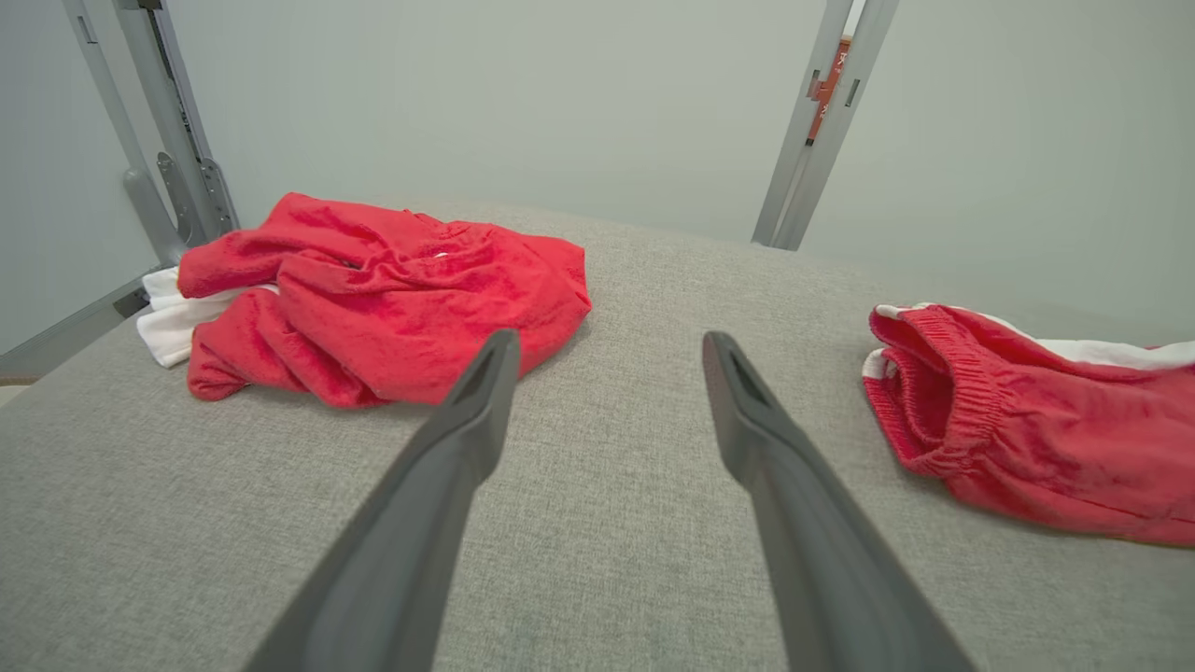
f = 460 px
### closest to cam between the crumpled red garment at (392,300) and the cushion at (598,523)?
The cushion.

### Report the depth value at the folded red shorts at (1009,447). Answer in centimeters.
~19.4 cm.

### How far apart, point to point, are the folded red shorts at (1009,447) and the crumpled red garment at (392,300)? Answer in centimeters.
~29.1 cm.

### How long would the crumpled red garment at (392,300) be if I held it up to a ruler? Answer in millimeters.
~267 mm.

